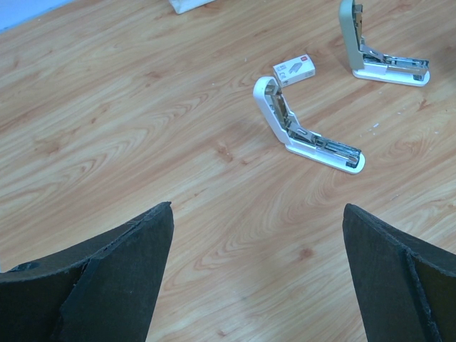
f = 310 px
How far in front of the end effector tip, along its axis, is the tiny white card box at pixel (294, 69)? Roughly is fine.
The forward offset of the tiny white card box from the gripper's fingertips along the approach axis is 0.31 metres.

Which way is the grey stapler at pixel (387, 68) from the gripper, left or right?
Compared with the jaws, the grey stapler at pixel (387, 68) is off to the right.

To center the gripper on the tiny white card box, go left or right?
With the gripper as reference, the tiny white card box sits to the right.

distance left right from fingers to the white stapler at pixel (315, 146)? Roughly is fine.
Lining my fingers up with the white stapler at pixel (315, 146) takes a sideways move of 0.07 metres right.

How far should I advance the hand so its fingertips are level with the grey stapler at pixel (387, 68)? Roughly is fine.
The approach-axis offset between the TCP and the grey stapler at pixel (387, 68) is 0.30 metres.

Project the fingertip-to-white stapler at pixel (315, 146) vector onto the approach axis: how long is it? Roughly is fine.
Along the tool axis, the white stapler at pixel (315, 146) sits beyond the tool tip by 0.19 metres.

